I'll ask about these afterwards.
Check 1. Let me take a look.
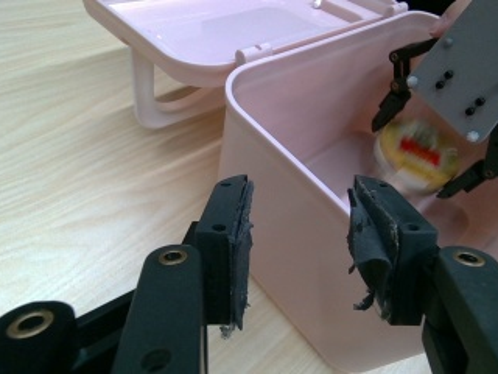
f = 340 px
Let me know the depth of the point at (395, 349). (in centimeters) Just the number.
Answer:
15.5
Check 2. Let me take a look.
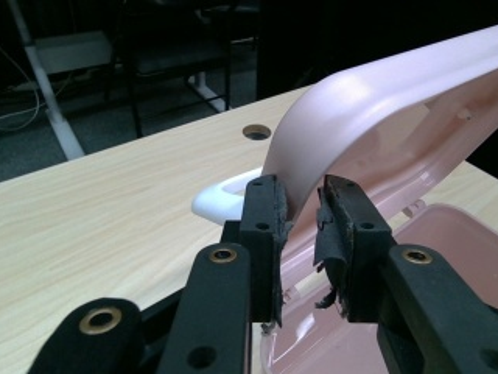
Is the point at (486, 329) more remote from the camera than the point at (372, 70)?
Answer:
no
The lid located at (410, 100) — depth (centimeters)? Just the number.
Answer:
8.7
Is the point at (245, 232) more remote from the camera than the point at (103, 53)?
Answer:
no
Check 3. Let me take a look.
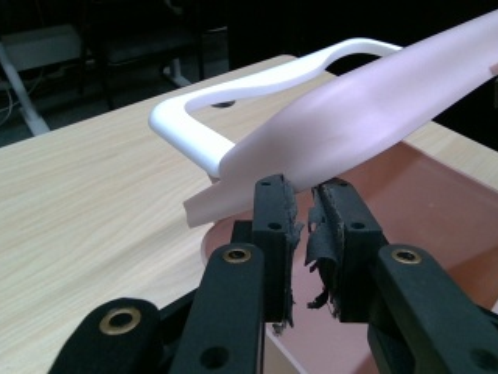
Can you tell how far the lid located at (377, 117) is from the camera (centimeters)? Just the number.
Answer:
8.7
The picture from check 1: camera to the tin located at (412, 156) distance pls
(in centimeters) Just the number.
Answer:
26.1
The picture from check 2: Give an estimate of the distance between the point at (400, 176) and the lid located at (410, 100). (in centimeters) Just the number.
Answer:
20.4
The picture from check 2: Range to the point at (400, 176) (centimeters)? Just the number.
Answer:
27.3
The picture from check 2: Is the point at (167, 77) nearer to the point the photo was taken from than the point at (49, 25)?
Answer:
yes
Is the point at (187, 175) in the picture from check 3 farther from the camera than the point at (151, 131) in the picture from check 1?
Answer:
yes
